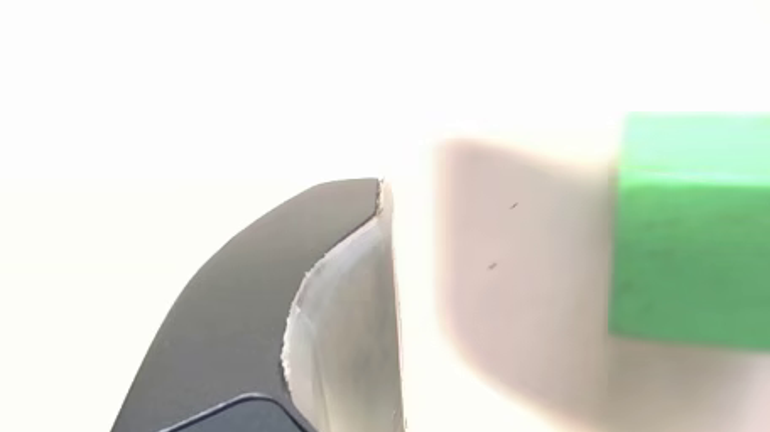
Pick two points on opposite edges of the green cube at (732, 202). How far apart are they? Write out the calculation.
True size: about 5.1 cm
Edge pixels: (717, 342), (742, 116)
Apparent size = sqrt((742 - 717)^2 + (342 - 116)^2) = 227 px
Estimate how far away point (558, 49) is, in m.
0.158
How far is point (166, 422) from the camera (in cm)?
7.2
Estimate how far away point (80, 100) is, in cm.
21.4
